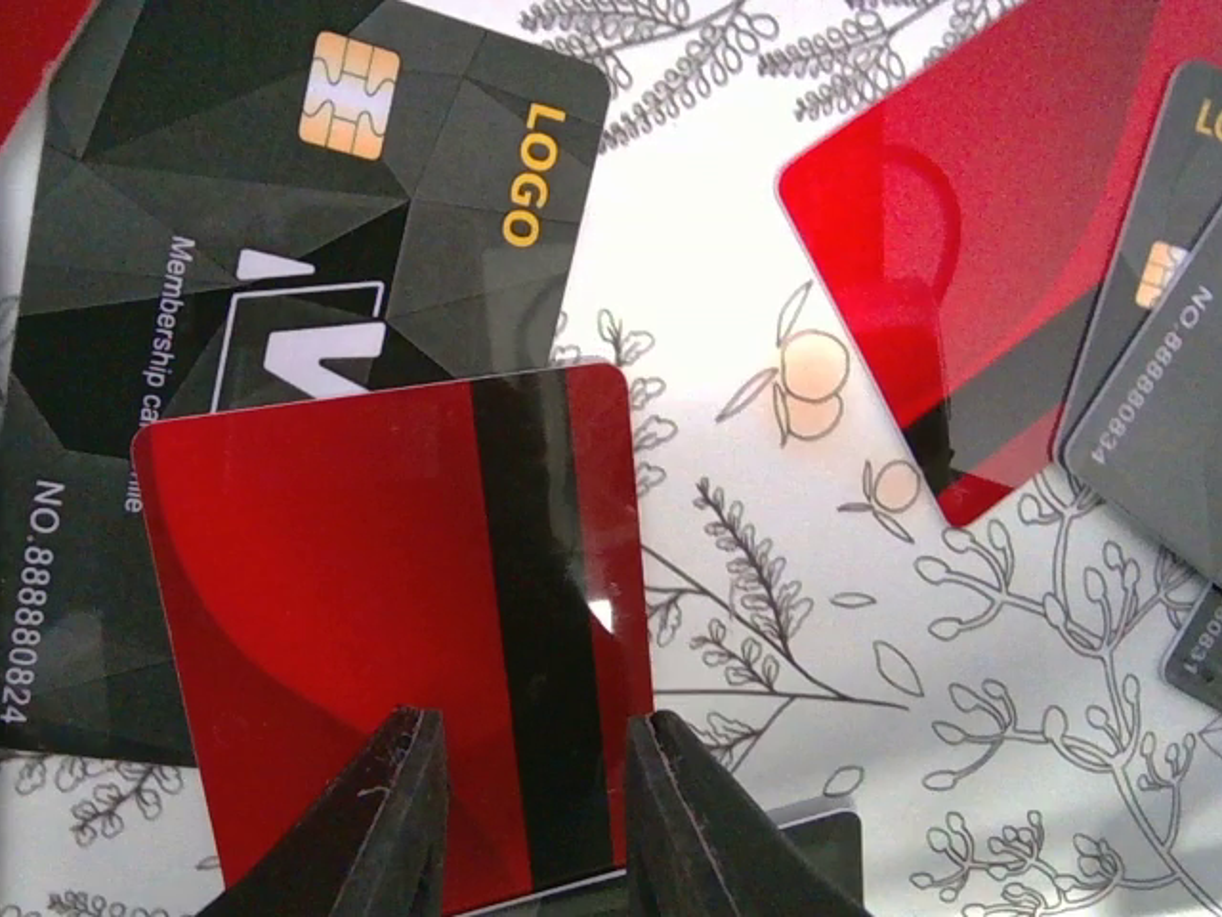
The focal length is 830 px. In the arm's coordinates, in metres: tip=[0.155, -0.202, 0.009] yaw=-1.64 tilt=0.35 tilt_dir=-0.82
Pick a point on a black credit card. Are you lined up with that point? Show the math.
Black credit card: pixel (319, 157)
Going straight down, the gripper lands at: (528, 733)
Error right in the picture ≈ -0.021 m
Error up in the picture ≈ 0.067 m
Picture right, in the arm's axes = (cos(yaw), sin(yaw)) = (cos(-1.64), sin(-1.64)) = (-0.069, -0.998)
Picture up, in the arm's axes = (-sin(yaw), cos(yaw)) = (0.998, -0.069)
Move = error right × picture right + error up × picture up = -0.021 × (-0.069, -0.998) + 0.067 × (0.998, -0.069) = (0.068, 0.016) m
Goal = tip + move = (0.155, -0.202) + (0.068, 0.016) = (0.223, -0.186) m
Length of the move = √(0.068² + 0.016²) = 0.070 m
Lined up (within 0.02 m)? 0.070 ≥ 0.02, so no
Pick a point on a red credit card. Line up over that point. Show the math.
Red credit card: pixel (955, 201)
Going straight down, the gripper lands at: (528, 733)
Error right in the picture ≈ 0.055 m
Error up in the picture ≈ 0.063 m
Picture right, in the arm's axes = (cos(yaw), sin(yaw)) = (cos(-1.64), sin(-1.64)) = (-0.069, -0.998)
Picture up, in the arm's axes = (-sin(yaw), cos(yaw)) = (0.998, -0.069)
Move = error right × picture right + error up × picture up = 0.055 × (-0.069, -0.998) + 0.063 × (0.998, -0.069) = (0.059, -0.059) m
Goal = tip + move = (0.155, -0.202) + (0.059, -0.059) = (0.214, -0.261) m
Length of the move = √(0.059² + (-0.059)²) = 0.083 m
Lined up already (within 0.02 m)? 0.083 ≥ 0.02, so no
